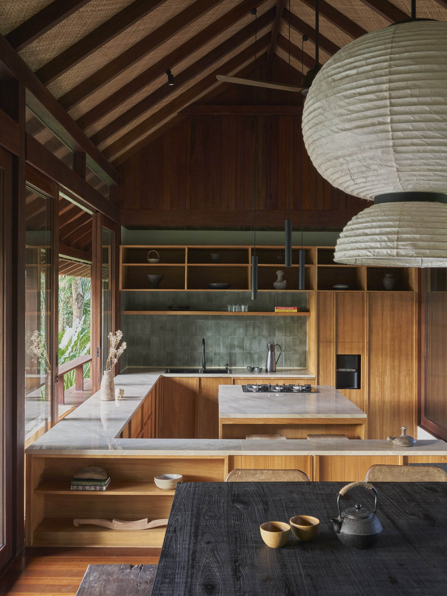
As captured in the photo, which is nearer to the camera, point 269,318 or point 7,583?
point 7,583

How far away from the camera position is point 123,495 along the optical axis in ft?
10.6

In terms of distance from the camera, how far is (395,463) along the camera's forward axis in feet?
10.3

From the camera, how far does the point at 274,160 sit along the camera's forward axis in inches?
235

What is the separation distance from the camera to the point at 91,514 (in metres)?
3.25

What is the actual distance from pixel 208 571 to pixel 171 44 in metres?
4.03

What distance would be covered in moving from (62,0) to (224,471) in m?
2.95

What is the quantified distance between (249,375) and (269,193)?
2197 mm

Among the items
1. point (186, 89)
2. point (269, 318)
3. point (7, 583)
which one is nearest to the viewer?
point (7, 583)

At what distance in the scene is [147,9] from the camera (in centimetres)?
330

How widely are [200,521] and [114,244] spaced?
446 cm

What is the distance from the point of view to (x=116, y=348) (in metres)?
5.93

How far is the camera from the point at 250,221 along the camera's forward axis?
19.4ft

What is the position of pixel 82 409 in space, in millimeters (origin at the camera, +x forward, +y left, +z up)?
(4086, 1174, -931)

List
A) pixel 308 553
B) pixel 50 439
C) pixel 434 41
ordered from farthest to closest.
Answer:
pixel 50 439 > pixel 308 553 > pixel 434 41

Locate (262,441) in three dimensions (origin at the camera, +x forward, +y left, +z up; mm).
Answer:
(3236, -259, -943)

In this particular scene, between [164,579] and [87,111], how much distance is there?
3686 millimetres

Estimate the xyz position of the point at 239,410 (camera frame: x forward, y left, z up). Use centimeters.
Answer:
(403, -13, -92)

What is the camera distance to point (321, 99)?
989 millimetres

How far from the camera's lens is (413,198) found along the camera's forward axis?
3.23ft

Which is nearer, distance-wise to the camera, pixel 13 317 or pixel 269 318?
pixel 13 317

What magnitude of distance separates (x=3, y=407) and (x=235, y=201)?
154 inches

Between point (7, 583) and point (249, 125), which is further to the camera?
point (249, 125)
